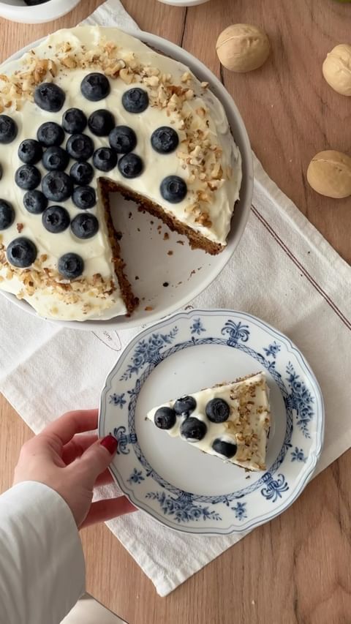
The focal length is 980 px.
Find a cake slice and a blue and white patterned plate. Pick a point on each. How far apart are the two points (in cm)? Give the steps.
Cake slice: pixel (221, 420), depth ≈ 81.8 cm
Blue and white patterned plate: pixel (182, 465), depth ≈ 85.7 cm
Offset across the image ≈ 5.4 cm
Depth offset = 85.7 - 81.8 = 3.9 cm
Straight-line distance = √(offset across the image² + depth offset²) = √(5.4² + 3.9²) = 6.7 cm
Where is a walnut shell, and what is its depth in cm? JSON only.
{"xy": [243, 47], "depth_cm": 82.1}
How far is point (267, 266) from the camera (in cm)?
86.0
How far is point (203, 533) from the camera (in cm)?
83.6
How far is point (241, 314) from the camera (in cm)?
84.2
